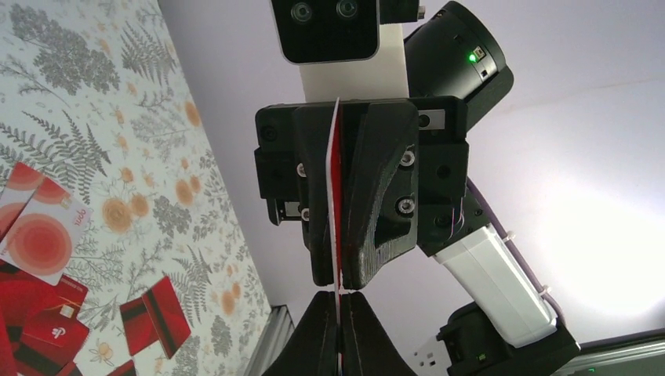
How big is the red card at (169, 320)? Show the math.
Real size ≈ 8.4 cm
Opposite edges: (154, 285), (180, 346)
Size in pixels = √((180 − 154)² + (346 − 285)²) = 66 px
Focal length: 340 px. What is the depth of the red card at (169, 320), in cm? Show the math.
Distance = focal length × real size ÷ size in pixels = 340 × 8.4 ÷ 66 = 43.3 cm
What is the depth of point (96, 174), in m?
0.36
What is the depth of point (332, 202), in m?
0.09
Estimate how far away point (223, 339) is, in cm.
51.8
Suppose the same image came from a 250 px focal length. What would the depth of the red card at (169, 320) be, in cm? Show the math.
Distance = focal length × real size ÷ size in pixels = 250 × 8.4 ÷ 66 = 31.8 cm
